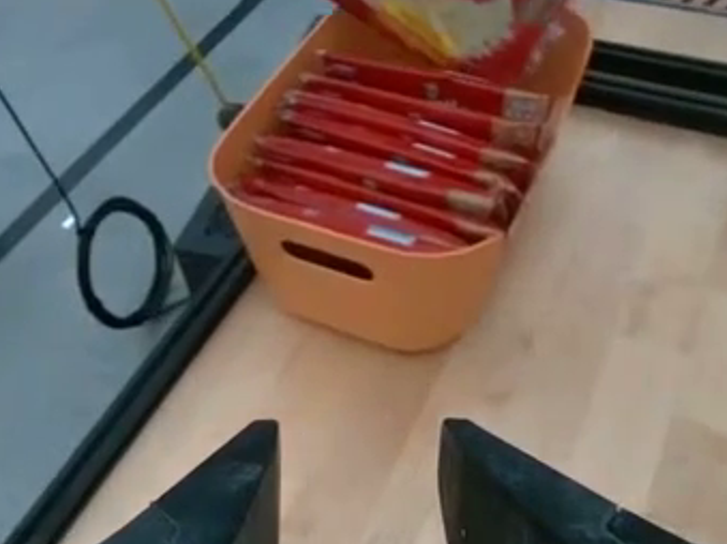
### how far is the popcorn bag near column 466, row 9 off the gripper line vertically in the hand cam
10.3 cm up

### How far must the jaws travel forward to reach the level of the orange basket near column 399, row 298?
approx. 29.4 cm

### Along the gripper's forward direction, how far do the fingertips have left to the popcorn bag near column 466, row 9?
approx. 39.9 cm

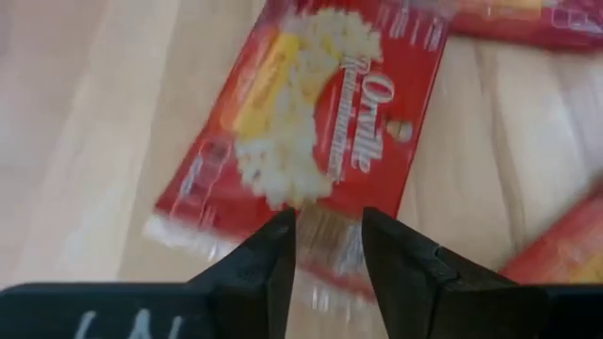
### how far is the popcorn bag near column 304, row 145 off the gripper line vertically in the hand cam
1.8 cm up

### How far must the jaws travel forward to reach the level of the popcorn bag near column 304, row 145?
approx. 4.4 cm

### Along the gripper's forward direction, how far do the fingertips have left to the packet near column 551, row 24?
approx. 10.5 cm

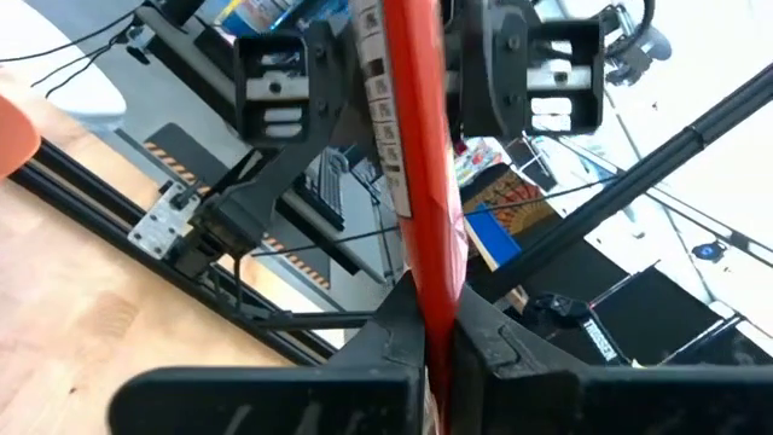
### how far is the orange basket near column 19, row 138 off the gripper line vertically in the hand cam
0.6 cm up

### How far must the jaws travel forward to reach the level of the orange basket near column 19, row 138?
approx. 26.3 cm

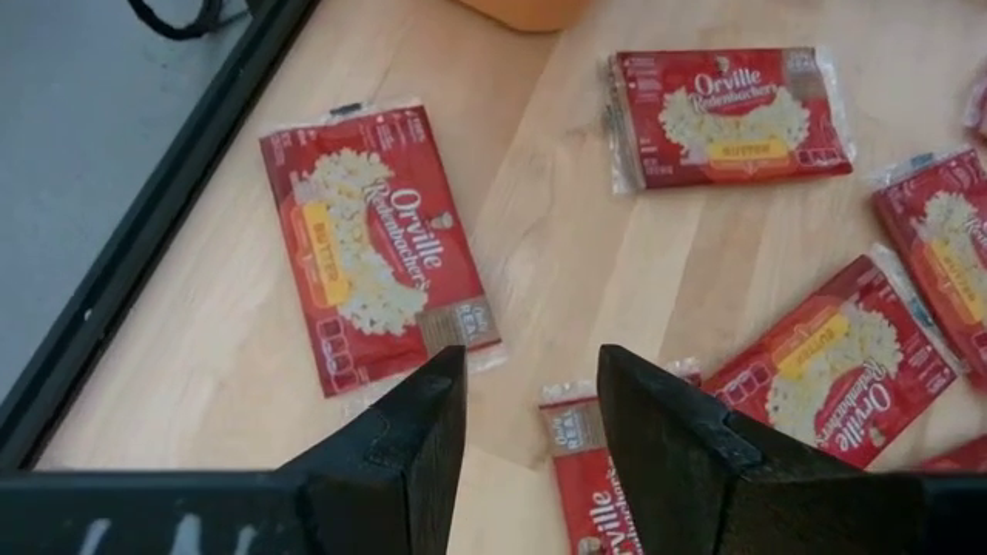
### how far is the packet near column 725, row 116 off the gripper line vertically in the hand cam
4.6 cm up

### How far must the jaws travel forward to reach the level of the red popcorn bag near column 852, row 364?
approx. 18.7 cm

